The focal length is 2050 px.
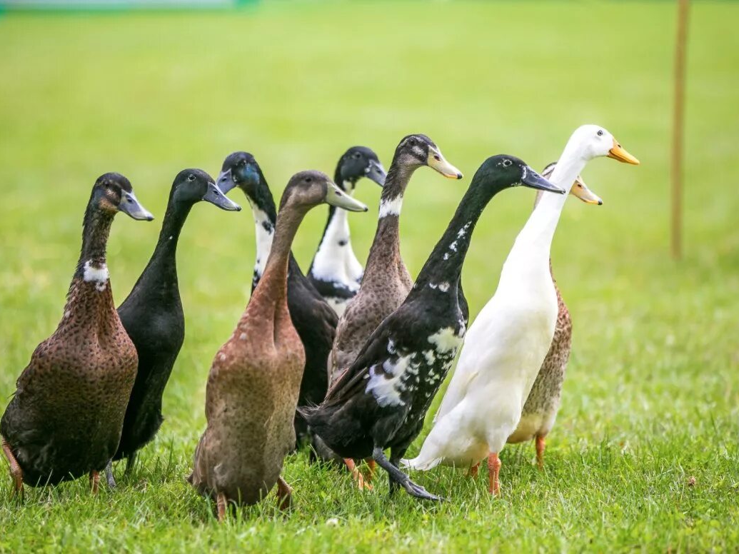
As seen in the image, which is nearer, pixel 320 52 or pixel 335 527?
pixel 335 527

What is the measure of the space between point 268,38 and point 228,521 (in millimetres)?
45362

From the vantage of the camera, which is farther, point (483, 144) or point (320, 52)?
point (320, 52)

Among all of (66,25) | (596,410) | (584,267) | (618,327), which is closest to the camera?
(596,410)

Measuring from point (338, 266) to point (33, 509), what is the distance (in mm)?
3592

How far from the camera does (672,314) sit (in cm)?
1764

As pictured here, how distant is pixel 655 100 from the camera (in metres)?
40.9

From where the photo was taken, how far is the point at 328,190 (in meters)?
8.30

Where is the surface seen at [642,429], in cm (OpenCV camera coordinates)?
(156, 87, 1174)

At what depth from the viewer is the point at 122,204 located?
881cm

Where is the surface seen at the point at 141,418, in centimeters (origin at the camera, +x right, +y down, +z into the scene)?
(-107, 67, 965)

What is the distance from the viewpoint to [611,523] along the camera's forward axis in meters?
8.38

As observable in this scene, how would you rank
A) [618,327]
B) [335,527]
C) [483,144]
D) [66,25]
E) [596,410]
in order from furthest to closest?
[66,25] → [483,144] → [618,327] → [596,410] → [335,527]

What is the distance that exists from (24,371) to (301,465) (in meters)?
1.91

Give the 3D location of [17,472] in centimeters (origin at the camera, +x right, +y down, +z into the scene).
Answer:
(-152, 84, 884)

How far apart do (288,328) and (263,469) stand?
59 centimetres

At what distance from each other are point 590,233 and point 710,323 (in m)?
8.94

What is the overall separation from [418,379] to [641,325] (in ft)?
28.1

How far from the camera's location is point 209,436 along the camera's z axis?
8.34m

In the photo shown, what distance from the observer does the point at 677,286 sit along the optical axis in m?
20.2

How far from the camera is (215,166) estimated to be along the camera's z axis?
101ft

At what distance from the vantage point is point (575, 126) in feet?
119

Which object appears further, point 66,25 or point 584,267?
point 66,25
